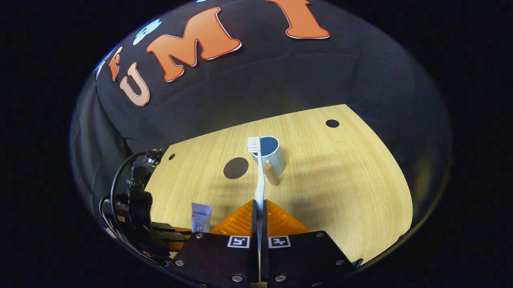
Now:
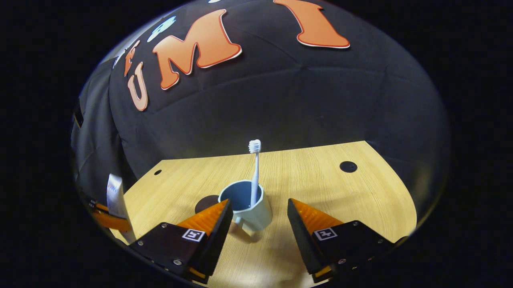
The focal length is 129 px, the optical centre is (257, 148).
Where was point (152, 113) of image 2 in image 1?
[156, 105]
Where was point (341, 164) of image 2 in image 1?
[327, 121]
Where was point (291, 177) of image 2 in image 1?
[291, 133]
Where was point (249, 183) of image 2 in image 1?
[266, 137]
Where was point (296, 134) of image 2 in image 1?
[289, 103]
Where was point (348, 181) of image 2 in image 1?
[333, 134]
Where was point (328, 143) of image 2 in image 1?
[314, 108]
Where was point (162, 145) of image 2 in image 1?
[169, 132]
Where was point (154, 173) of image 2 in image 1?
[169, 158]
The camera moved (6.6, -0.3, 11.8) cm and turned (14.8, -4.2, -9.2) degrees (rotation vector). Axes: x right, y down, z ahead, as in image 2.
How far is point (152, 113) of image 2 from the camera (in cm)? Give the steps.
Match in image 1: (156, 105)
Lens distortion: too large to triangulate
Depth by eye ≈ 45.6 cm
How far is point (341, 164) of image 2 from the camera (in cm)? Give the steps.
Match in image 1: (327, 121)
Lens distortion: too large to triangulate
Depth by eye ≈ 30.2 cm
